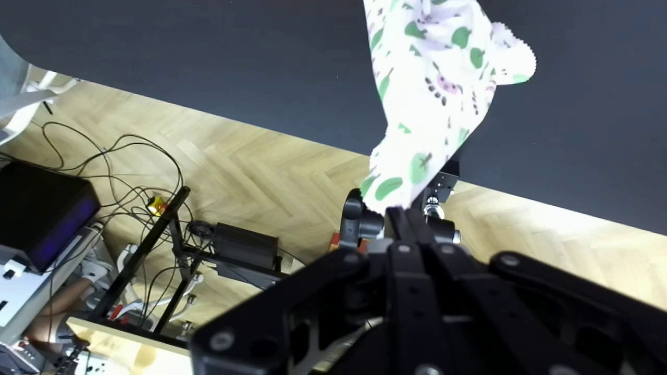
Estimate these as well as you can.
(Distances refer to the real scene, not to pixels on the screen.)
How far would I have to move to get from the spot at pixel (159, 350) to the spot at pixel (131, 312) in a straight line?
1.02 m

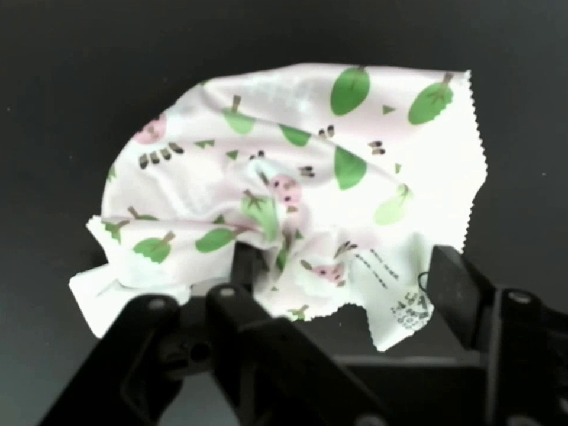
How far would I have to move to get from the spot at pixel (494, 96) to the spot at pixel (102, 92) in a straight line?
0.15 m

